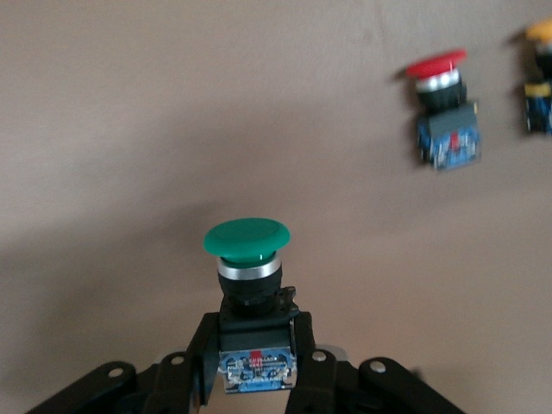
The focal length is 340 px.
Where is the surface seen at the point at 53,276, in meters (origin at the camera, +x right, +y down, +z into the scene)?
(-0.218, 0.066, 0.322)

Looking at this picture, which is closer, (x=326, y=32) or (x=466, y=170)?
(x=326, y=32)

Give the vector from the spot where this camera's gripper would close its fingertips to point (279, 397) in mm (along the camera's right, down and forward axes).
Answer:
(13, 146, 197)

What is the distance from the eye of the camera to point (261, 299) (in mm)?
148

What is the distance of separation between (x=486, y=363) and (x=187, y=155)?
35.5cm

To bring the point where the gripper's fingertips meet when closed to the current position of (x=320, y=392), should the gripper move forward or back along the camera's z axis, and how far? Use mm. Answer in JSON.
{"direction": "back", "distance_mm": 73}

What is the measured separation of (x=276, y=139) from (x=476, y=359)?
29.8 centimetres

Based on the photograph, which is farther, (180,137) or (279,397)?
(279,397)

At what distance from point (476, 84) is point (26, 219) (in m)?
0.397

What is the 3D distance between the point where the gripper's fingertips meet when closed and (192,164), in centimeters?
16.1

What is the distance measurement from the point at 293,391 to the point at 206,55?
0.772ft

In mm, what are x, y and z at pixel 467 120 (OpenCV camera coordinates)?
(132, -62, 231)

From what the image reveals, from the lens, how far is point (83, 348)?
351mm

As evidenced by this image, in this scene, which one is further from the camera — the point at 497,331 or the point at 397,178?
the point at 497,331

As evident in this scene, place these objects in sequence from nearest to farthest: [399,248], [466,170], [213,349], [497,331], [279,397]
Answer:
1. [213,349]
2. [466,170]
3. [399,248]
4. [497,331]
5. [279,397]

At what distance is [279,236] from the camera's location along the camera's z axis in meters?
0.148

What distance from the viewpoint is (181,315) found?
0.331 m

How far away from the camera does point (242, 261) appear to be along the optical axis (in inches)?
5.67

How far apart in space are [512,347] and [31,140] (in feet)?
1.588

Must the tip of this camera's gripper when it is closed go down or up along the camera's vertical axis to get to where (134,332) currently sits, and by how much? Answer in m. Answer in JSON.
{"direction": "down", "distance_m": 0.068}

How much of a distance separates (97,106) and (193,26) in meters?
0.101

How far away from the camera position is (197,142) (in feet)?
0.893

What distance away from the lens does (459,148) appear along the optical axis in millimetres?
238

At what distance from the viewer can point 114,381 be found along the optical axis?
10.3cm

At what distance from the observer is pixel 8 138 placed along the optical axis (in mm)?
277

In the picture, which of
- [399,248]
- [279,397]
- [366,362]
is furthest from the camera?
[279,397]

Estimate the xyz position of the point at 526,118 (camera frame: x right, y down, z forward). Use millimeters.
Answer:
(191, -69, 254)
